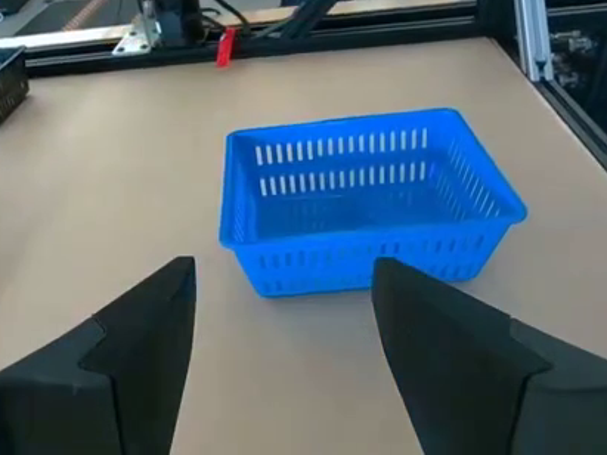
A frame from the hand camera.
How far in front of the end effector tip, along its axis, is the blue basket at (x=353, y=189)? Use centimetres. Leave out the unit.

26.3

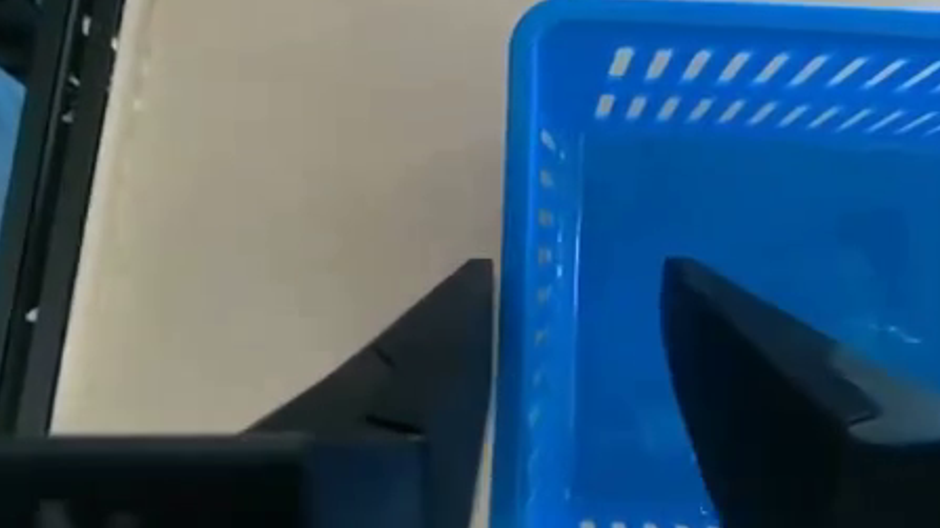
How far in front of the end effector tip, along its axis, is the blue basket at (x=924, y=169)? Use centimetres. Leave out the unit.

5.4

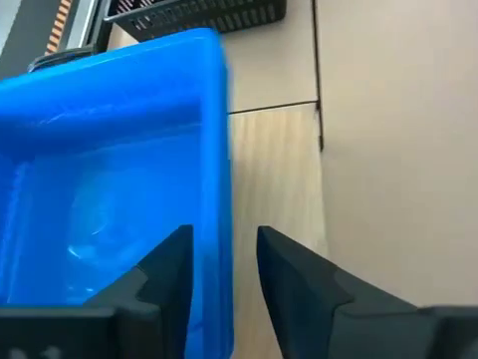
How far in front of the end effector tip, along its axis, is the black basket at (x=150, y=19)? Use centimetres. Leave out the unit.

24.1

